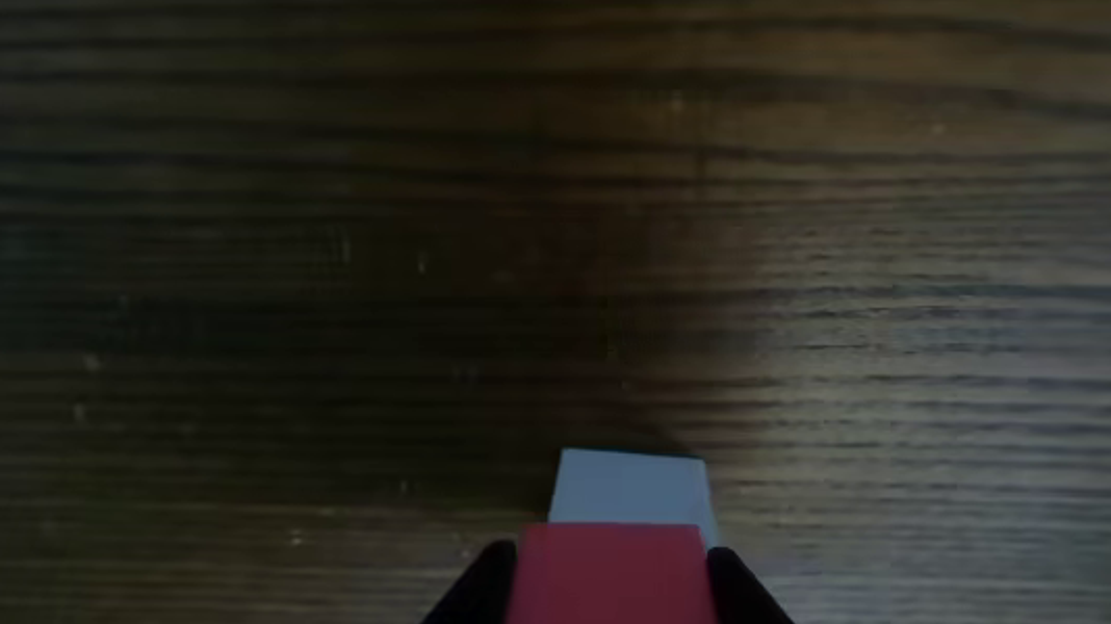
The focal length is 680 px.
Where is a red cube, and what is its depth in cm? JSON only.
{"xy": [602, 591], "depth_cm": 8.2}
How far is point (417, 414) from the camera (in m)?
0.12
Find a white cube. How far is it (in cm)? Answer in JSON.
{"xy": [633, 487], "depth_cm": 11.4}
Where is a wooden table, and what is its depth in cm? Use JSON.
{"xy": [891, 213], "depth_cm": 11.2}
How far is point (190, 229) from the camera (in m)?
0.12
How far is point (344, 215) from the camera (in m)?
0.12
